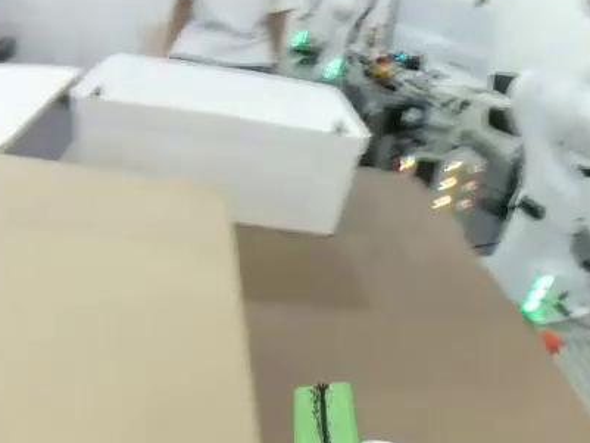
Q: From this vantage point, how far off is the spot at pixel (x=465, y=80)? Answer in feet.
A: Approximately 9.5 feet
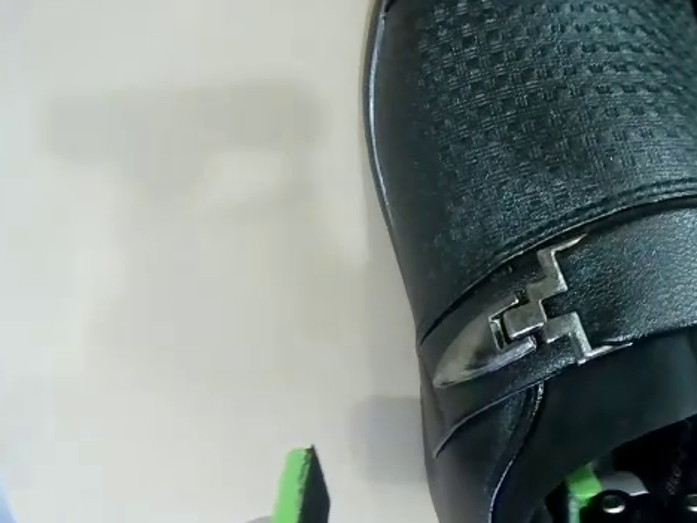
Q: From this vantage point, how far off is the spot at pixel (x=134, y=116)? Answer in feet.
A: Approximately 0.5 feet
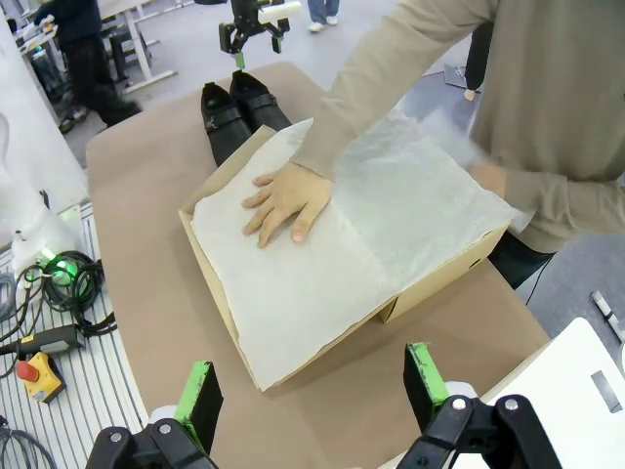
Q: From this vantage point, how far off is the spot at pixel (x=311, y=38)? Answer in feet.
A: Approximately 8.2 feet
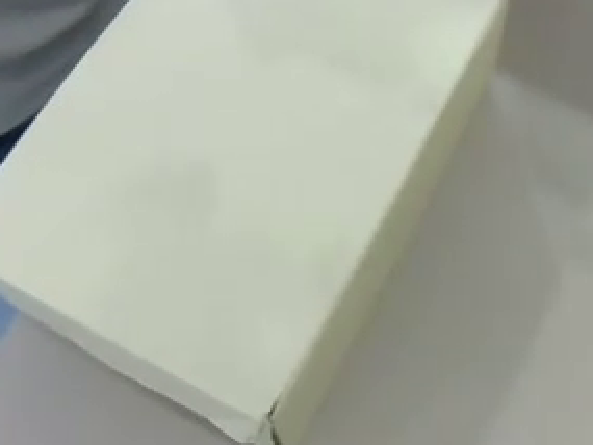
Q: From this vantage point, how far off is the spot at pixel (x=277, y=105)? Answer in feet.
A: Approximately 1.5 feet
